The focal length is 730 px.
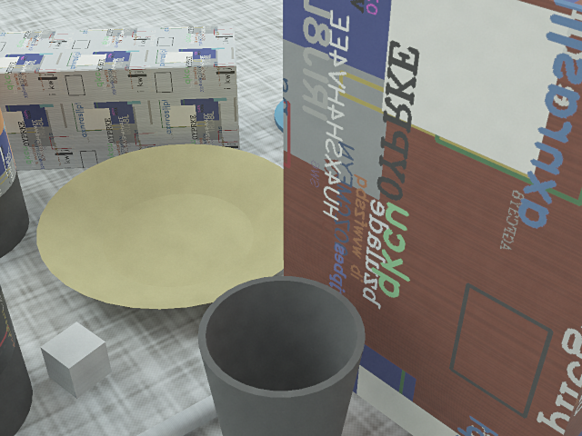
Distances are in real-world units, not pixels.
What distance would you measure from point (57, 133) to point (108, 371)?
8.31 inches

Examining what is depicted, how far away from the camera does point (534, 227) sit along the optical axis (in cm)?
25.0

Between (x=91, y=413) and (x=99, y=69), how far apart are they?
24.1cm

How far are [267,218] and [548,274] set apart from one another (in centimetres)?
25.1

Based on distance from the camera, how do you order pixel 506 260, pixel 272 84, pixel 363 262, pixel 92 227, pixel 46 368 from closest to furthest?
1. pixel 506 260
2. pixel 363 262
3. pixel 46 368
4. pixel 92 227
5. pixel 272 84

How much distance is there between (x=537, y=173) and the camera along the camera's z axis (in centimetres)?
23.9

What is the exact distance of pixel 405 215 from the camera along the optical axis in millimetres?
293

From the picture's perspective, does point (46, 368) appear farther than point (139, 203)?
No

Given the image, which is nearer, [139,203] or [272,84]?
[139,203]

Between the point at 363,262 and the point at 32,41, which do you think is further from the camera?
the point at 32,41

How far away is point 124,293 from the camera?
0.415 meters

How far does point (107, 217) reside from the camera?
486 millimetres

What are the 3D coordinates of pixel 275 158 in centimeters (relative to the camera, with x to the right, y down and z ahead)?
(-1.1, -4.5, 55.7)

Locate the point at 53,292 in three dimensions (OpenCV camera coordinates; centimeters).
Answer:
(-14.2, 4.5, 43.6)

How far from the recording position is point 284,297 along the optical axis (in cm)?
31.6

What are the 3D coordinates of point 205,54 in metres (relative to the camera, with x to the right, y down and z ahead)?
(-0.061, -0.116, 0.518)

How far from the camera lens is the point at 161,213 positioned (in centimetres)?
49.3

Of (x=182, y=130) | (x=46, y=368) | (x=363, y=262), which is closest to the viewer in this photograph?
(x=363, y=262)

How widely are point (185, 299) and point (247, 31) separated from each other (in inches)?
16.40

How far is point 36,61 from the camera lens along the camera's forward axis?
508 millimetres

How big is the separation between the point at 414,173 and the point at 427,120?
0.025m

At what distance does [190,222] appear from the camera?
0.486 metres
